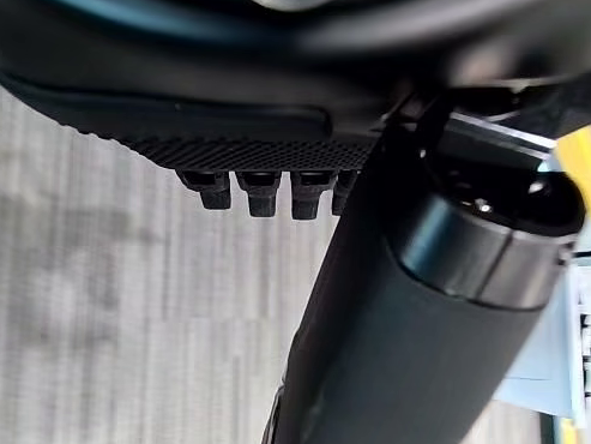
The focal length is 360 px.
1. From where this photo was taken, how far away is point (408, 307)? Give it in millimetres.
62 mm
2. From where this photo was taken, how far away is point (531, 311)? Give it in millimetres.
62 mm
3. From where this photo was taken, how far away is point (52, 180)? Give it in millimetres.
593 mm
4. From where this photo was taken, how far away is point (336, 109)? Give it in millimetres.
58 mm
